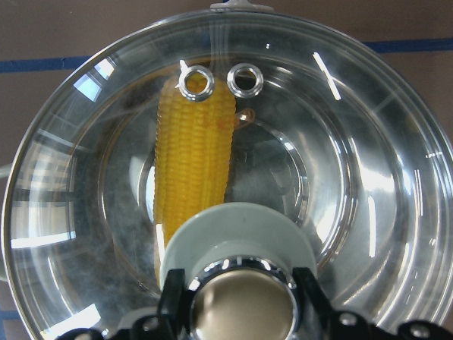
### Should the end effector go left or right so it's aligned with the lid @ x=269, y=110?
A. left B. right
B.

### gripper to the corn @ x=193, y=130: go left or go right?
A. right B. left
B.

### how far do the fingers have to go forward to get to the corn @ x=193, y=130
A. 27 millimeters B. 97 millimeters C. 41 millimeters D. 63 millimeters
D.

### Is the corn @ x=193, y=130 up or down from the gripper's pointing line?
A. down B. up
B.

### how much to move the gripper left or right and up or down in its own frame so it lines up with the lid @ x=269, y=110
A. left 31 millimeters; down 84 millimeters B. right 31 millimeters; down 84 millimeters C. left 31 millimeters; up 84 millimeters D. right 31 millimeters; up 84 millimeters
D.

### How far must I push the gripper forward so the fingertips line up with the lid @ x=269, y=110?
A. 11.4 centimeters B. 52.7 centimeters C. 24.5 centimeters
A.

